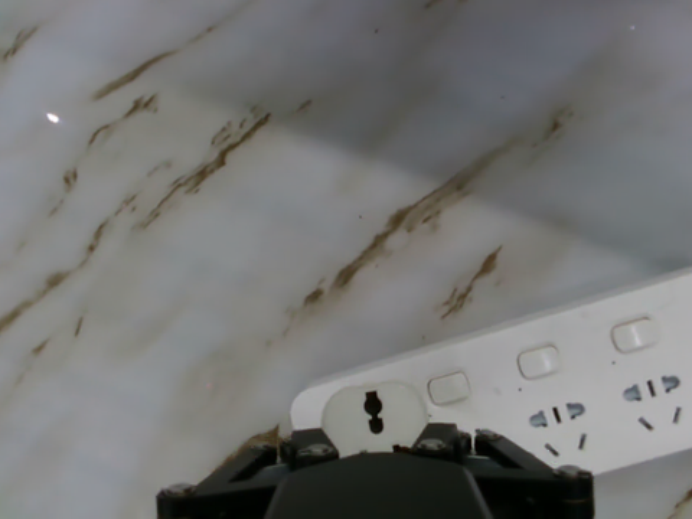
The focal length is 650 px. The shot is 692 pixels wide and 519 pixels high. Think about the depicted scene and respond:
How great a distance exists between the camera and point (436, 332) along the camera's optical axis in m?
0.32

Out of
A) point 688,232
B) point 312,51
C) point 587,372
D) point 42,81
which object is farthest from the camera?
point 42,81

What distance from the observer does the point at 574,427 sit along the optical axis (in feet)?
0.81

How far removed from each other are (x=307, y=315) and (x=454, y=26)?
0.530ft

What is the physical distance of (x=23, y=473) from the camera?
359 millimetres

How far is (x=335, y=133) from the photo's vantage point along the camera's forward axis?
0.33m

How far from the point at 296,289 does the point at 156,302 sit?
7.5 centimetres

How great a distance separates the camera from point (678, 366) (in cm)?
24.5

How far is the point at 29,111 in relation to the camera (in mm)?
357

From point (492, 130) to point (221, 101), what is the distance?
139 mm

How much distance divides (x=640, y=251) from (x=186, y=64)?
247mm

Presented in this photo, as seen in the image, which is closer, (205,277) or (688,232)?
(688,232)

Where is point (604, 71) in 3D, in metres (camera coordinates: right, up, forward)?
(0.125, 0.091, 0.311)

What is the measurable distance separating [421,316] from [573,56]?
14.7cm

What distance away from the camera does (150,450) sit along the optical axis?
348 millimetres

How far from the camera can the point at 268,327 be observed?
337 mm

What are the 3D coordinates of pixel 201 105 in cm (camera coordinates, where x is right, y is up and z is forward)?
(-7.4, 7.9, 34.2)

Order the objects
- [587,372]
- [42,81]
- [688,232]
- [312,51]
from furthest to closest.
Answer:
[42,81], [312,51], [688,232], [587,372]

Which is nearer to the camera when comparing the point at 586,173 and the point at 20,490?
the point at 586,173

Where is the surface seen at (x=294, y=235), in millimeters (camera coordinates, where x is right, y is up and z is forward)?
(-26, 12, 335)

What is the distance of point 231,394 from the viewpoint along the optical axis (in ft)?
1.12

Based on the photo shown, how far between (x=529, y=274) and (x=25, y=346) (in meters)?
0.27
